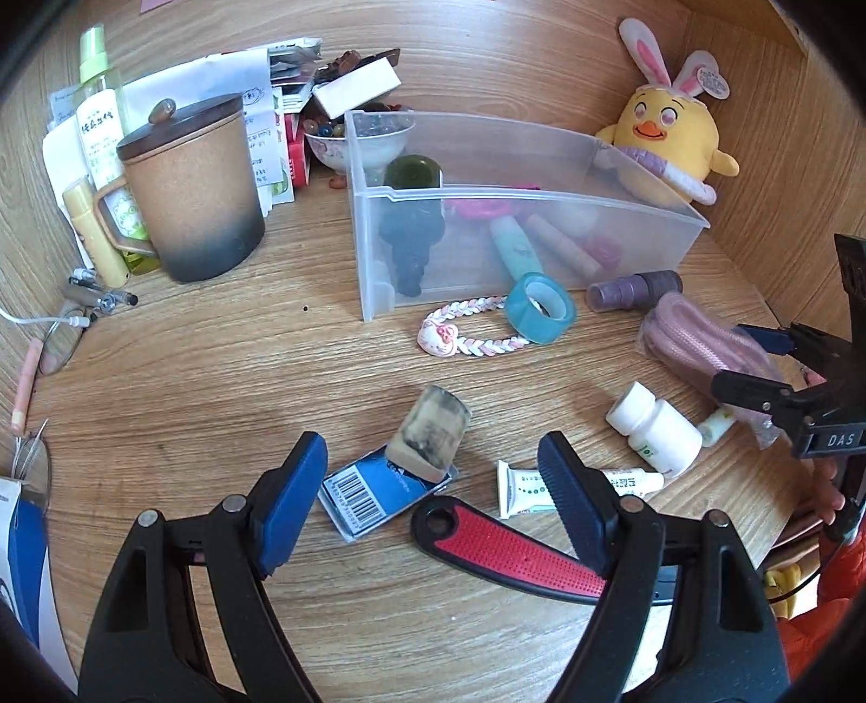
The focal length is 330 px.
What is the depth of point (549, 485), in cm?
9.7
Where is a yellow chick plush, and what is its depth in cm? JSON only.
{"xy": [666, 127], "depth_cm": 25.4}
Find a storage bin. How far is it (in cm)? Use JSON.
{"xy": [602, 203], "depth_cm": 14.9}
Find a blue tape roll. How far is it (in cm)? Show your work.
Location: (539, 328)
Edges: (515, 285), (563, 332)
Span in the image = sqrt((563 - 515)^2 + (332 - 285)^2) = 67 px
True span ≈ 3.7 cm
Depth = focal length * true span / span in the image = 330 * 3.7 / 67 = 18.2 cm
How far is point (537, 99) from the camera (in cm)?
32.1
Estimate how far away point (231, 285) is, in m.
0.189
